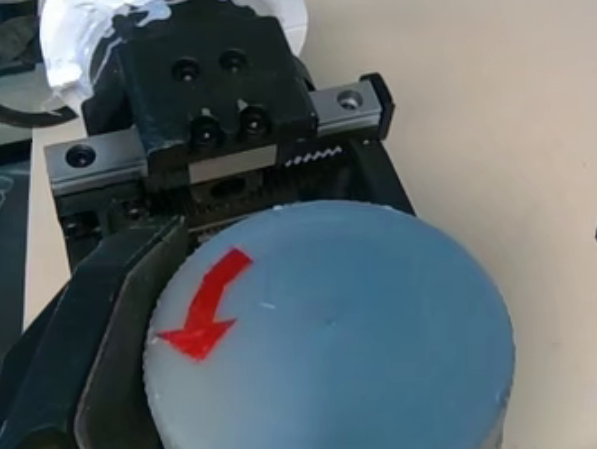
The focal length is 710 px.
Distance of the surface at column 74, row 334 from the lens? approximately 9 cm
Distance of the surface at column 437, row 45 from the lens? approximately 45 cm
Distance of the surface at column 242, row 397 from the lens? approximately 9 cm
Distance of the surface at column 442, row 24 from the lens? approximately 47 cm
Distance of the surface at column 457, row 300 from the lens? approximately 10 cm
